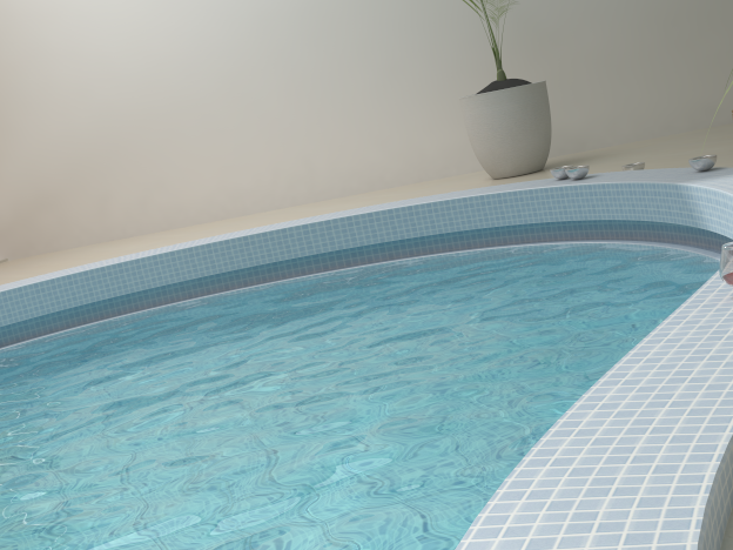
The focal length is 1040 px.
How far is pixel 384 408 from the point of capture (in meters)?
3.45

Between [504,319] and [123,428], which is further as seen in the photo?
[504,319]

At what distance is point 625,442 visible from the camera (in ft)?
5.73

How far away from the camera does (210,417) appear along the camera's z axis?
3814 mm

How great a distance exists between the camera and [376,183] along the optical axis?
8.87 m

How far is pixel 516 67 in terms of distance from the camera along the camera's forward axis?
335 inches

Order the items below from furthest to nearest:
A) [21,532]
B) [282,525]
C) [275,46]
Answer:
[275,46]
[21,532]
[282,525]

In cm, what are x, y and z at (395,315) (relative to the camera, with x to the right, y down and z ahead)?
(14, 19, 489)

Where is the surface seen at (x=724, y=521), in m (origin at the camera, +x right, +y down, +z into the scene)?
(0.53, 0.37, 1.53)

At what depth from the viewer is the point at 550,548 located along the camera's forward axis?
1.43 metres

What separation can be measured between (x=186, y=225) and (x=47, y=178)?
50.5 inches

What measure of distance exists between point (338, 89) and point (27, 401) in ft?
15.4

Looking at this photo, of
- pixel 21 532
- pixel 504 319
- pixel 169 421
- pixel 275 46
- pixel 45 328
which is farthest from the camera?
pixel 275 46

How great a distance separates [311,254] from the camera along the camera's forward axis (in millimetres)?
6603

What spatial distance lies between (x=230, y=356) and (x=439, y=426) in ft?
5.99

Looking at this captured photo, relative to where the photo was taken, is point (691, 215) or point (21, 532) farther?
point (691, 215)

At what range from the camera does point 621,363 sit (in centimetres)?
219

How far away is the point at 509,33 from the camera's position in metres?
8.46

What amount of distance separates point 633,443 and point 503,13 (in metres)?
7.16

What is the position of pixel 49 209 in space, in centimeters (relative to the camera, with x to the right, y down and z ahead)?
(-276, -58, 939)

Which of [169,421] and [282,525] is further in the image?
[169,421]

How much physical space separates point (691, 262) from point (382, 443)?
7.08ft

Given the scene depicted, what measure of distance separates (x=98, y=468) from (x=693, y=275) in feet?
8.21
